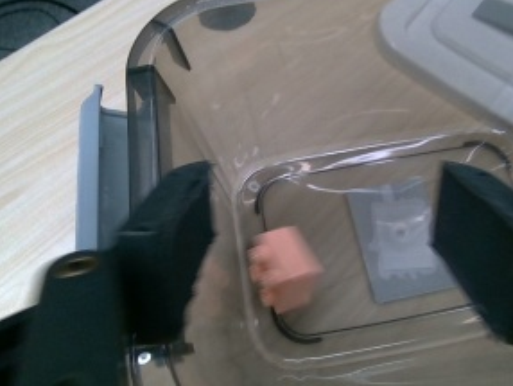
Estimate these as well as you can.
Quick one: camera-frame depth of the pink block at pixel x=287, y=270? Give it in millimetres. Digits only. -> 201
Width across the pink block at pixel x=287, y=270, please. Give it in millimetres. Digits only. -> 34
